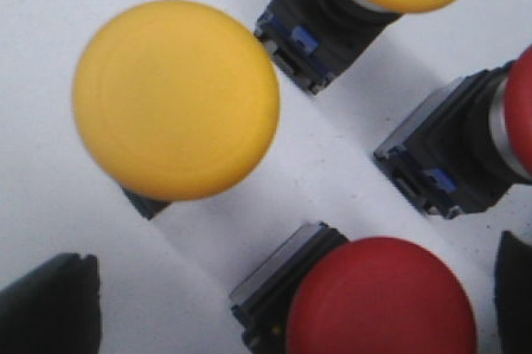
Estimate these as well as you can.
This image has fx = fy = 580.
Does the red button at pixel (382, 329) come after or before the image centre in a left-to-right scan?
After.

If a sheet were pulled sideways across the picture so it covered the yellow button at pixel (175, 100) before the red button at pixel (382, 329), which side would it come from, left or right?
Left.

